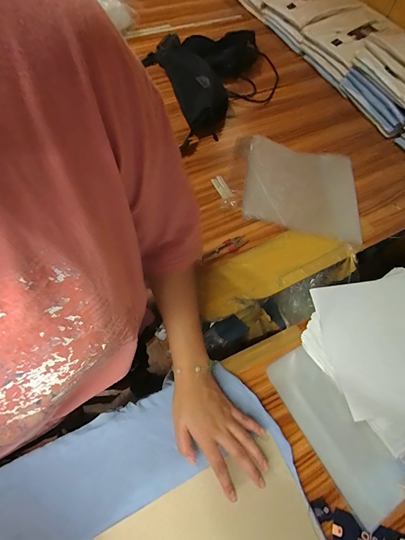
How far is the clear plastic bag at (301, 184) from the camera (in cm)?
64.1
